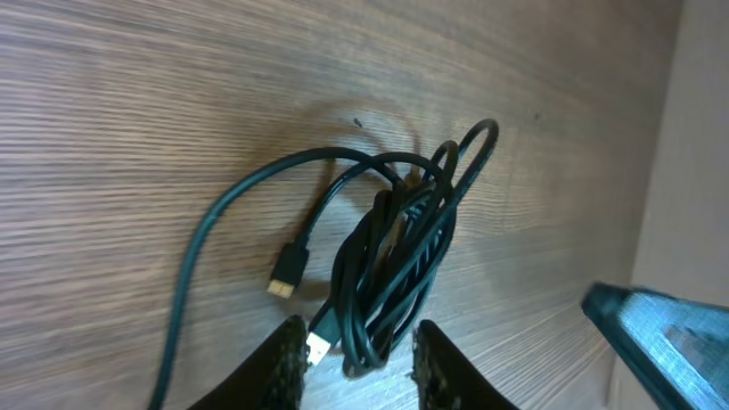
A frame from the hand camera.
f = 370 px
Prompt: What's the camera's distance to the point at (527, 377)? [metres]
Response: 0.442 metres.

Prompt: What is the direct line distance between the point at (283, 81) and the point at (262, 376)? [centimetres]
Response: 15.5 centimetres.

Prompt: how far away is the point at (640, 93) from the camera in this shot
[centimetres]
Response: 53.2 centimetres.

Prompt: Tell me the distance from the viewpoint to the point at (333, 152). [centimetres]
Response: 20.4 centimetres.

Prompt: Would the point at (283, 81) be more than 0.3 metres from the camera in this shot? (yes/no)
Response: No.

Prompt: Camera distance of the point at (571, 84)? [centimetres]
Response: 38.7 centimetres.

